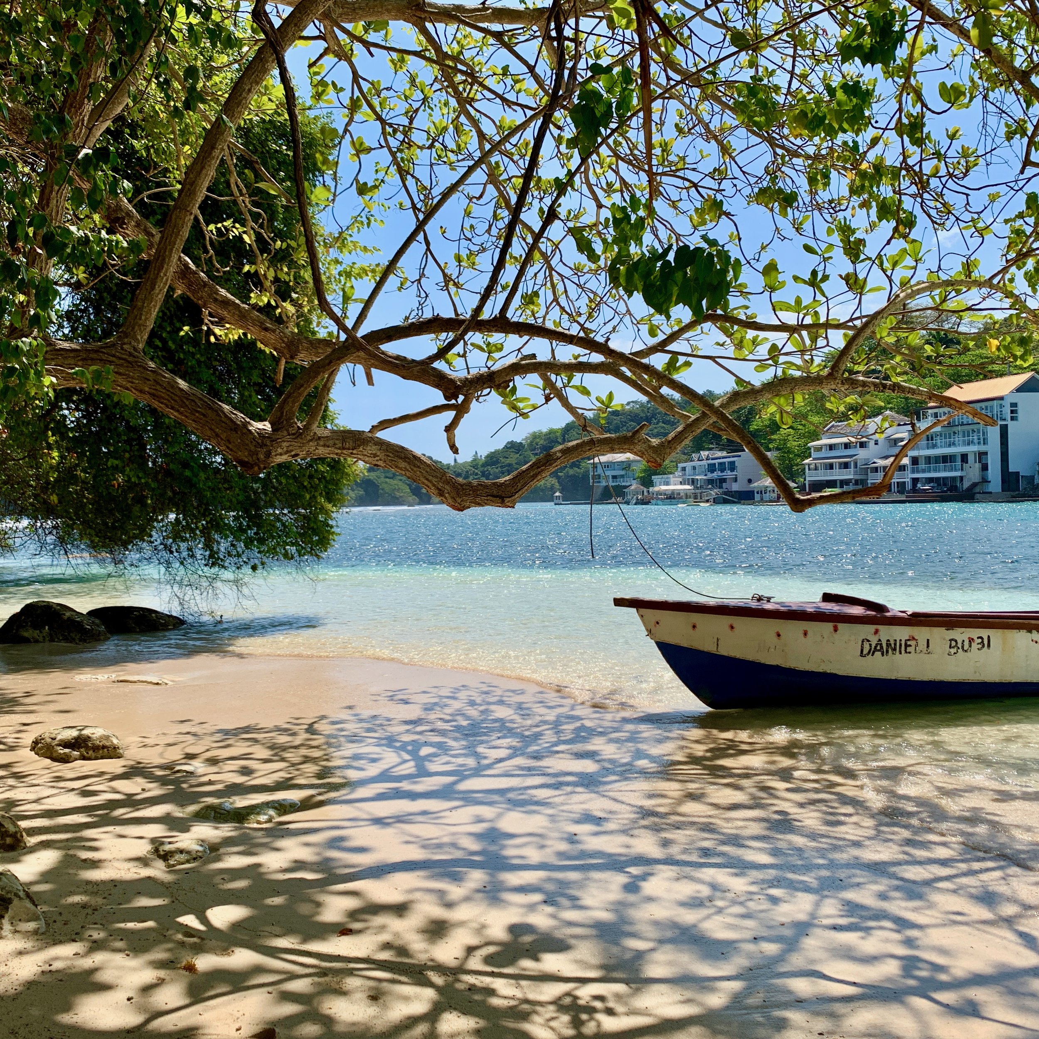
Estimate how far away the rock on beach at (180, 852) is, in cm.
404.7
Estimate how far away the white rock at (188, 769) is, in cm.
599.6
